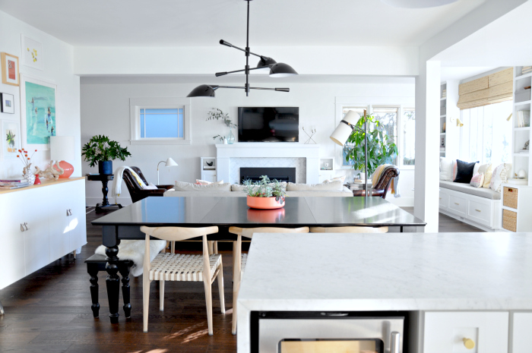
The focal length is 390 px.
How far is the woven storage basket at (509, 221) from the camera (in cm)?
503.9
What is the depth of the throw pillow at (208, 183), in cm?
527.7
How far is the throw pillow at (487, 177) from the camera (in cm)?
605.1
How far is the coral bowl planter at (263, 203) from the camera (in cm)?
286.5
